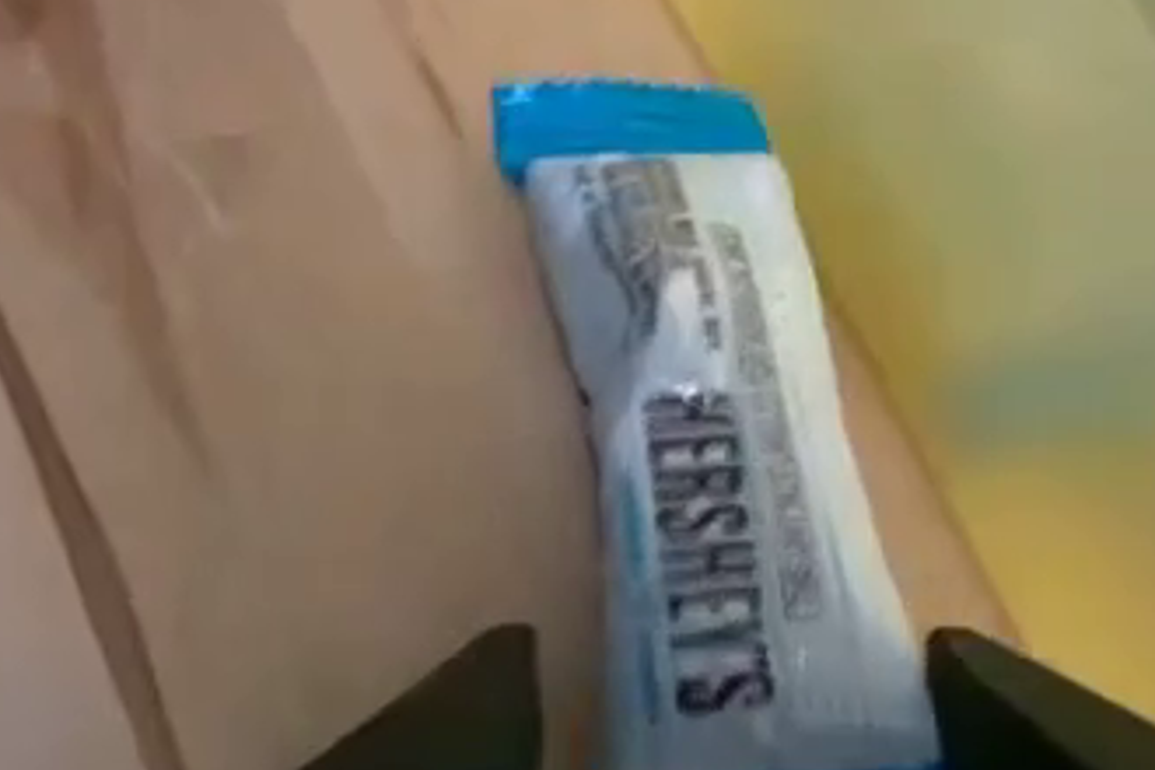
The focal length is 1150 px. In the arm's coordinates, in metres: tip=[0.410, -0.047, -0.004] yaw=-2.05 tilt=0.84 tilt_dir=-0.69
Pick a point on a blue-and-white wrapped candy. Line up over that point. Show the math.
Blue-and-white wrapped candy: at (708, 631)
Spot straight below the gripper: (755, 693)
Gap right in the image ≈ -0.007 m
Gap up in the image ≈ 0.003 m
Image right, in the arm's axes = (cos(yaw), sin(yaw)) = (cos(-2.05), sin(-2.05)) = (-0.461, -0.887)
Image up, in the arm's axes = (-sin(yaw), cos(yaw)) = (0.887, -0.461)
Move = gap right × image right + gap up × image up = -0.007 × (-0.461, -0.887) + 0.003 × (0.887, -0.461) = (0.006, 0.005) m
Goal = tip + move = (0.410, -0.047) + (0.006, 0.005) = (0.416, -0.042) m
Length of the move = √(0.006² + 0.005²) = 0.008 m
Lined up already (within 0.02 m)? 0.008 < 0.02, so yes
